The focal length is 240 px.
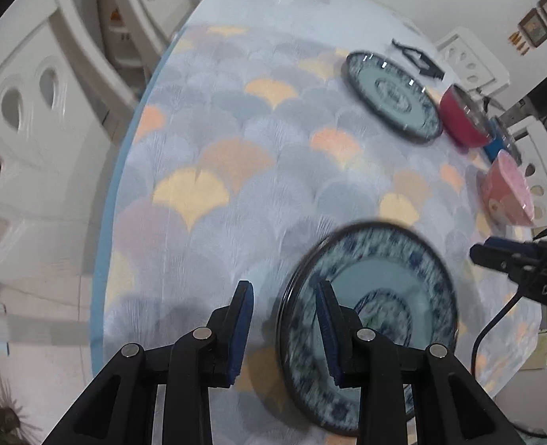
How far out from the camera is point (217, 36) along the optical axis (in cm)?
24.6

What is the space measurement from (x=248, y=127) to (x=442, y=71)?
0.540 m

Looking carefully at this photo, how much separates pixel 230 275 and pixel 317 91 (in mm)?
217

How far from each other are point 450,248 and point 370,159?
0.460ft

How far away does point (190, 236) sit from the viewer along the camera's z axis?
16.2 centimetres

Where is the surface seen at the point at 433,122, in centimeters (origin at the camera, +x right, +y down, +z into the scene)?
(23.9, -15.3, 28.7)

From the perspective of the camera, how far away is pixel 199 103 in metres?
0.200

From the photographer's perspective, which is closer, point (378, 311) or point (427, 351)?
point (427, 351)

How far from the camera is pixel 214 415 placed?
12.4cm

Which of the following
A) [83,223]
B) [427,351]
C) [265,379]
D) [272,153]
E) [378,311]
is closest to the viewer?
[427,351]

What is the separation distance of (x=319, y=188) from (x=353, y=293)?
90 mm

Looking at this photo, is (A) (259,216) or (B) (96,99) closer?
(A) (259,216)

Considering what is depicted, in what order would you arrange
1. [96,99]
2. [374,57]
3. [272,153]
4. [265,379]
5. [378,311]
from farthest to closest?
[374,57], [96,99], [272,153], [378,311], [265,379]

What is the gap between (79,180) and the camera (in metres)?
0.226

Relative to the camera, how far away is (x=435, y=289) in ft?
0.582

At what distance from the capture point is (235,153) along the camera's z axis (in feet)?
0.630

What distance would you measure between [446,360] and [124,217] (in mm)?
196

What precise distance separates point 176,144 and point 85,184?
0.170 metres

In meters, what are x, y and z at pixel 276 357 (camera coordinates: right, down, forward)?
(0.001, 0.093, 0.149)

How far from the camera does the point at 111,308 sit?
0.131 meters

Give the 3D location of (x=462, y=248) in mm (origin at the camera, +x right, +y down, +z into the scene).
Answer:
(228, 31, 229)

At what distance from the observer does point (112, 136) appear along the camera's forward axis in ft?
3.064
